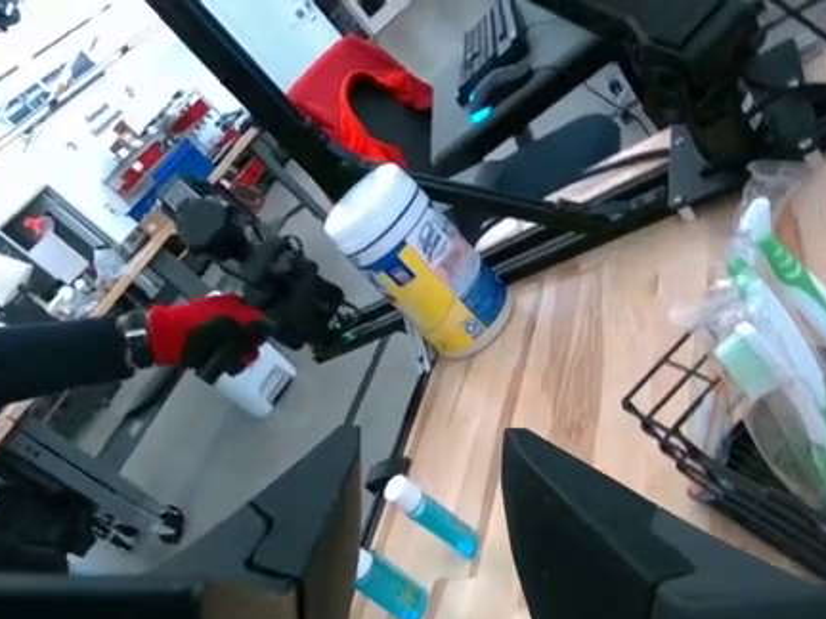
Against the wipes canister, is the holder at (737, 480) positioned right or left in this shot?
right
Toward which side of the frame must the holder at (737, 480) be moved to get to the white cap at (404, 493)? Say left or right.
left
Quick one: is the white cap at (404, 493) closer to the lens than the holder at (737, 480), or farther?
farther
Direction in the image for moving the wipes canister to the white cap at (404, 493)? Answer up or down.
down
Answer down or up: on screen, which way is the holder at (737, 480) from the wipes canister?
down
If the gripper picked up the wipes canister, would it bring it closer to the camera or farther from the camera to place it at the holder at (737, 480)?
closer
